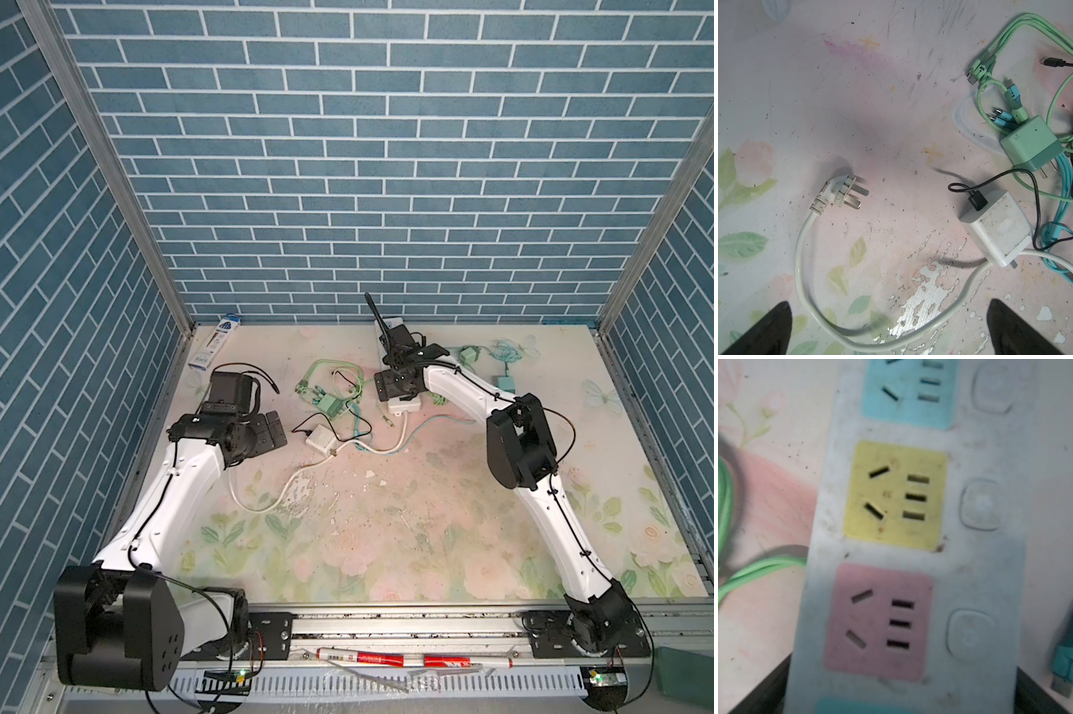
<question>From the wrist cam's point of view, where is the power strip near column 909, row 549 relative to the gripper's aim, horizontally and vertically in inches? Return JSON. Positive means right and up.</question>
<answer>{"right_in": 0.3, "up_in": 2.1}</answer>
